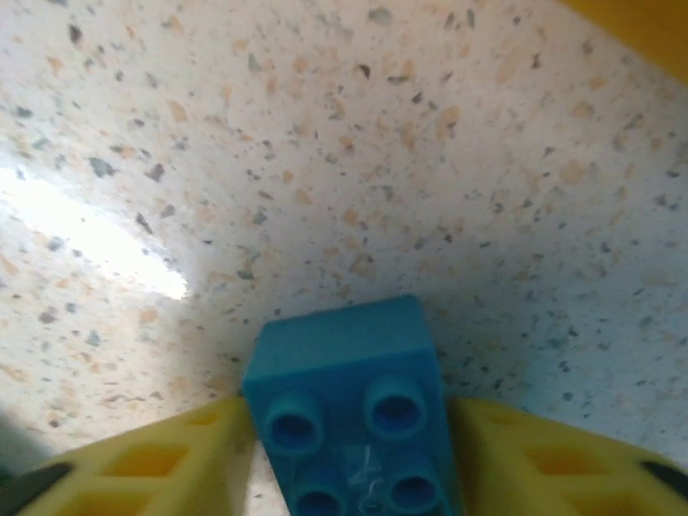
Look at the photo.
Q1. Along the image's horizontal axis, which side of the jaws does the yellow bin at column 634, row 26 fall on?
A1. right

Q2. Toward the yellow bin at column 634, row 26: must the blue lego at column 349, row 399 shift left or right in the frame?
A2. right

Q3. Image-space vertical direction of the yellow bin at column 634, row 26 relative to the blue lego at column 349, row 399: up or down?
A3. up

